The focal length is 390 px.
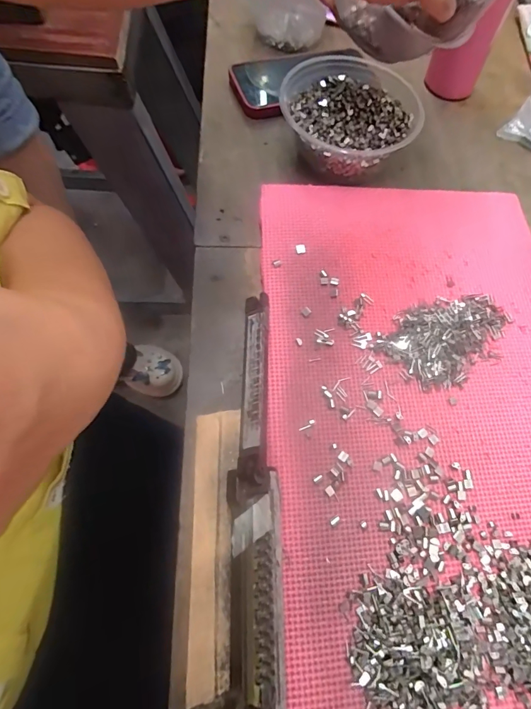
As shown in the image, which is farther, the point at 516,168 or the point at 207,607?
the point at 516,168

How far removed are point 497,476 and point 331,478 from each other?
12.7cm

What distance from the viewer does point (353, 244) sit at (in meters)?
0.354

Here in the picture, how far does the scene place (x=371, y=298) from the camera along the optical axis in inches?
13.14

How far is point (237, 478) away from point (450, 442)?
0.162m

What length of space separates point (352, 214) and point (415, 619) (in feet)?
1.080

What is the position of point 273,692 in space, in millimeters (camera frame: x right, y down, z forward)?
(6, 189, 222)

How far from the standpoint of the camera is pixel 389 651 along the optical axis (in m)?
0.229

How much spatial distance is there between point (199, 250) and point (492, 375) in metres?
0.281

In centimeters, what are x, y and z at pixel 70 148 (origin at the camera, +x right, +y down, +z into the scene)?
(-44.8, -49.0, 101.2)

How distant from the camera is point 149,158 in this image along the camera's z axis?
2.254 feet

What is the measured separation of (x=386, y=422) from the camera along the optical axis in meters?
0.293

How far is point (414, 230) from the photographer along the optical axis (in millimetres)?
365

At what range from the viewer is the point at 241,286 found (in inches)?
14.09

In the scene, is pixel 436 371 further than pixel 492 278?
No

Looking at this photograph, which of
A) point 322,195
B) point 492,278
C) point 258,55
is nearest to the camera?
point 492,278

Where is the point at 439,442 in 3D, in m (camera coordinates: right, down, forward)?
(0.134, 0.067, 0.285)

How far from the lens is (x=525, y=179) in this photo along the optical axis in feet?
1.364

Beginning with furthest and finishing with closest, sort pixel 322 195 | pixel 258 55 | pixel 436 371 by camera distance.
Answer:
pixel 258 55 > pixel 322 195 > pixel 436 371

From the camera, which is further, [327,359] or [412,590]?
[327,359]

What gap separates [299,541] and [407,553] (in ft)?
0.242

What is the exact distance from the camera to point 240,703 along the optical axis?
22.6 centimetres

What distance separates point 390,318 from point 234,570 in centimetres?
22.3
